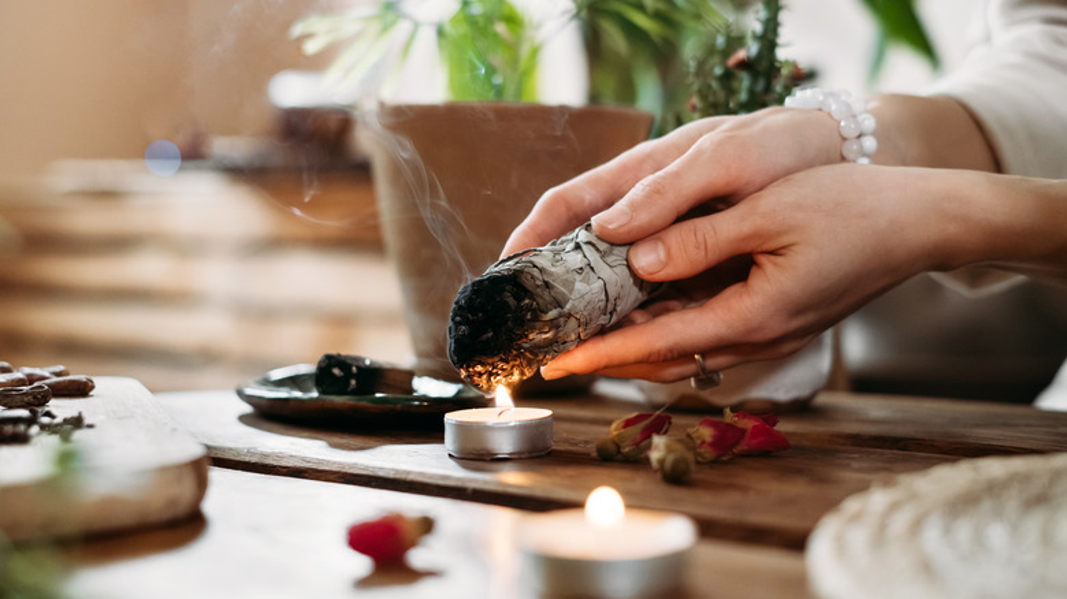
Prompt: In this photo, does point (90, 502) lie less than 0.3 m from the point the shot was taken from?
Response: no

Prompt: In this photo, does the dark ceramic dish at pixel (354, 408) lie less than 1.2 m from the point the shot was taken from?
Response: yes

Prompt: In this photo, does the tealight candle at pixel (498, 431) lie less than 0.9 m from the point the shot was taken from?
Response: yes

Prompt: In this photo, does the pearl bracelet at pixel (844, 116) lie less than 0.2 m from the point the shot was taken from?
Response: no

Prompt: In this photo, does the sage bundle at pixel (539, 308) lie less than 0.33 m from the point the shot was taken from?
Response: no

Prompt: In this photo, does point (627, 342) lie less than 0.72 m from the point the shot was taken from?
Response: yes

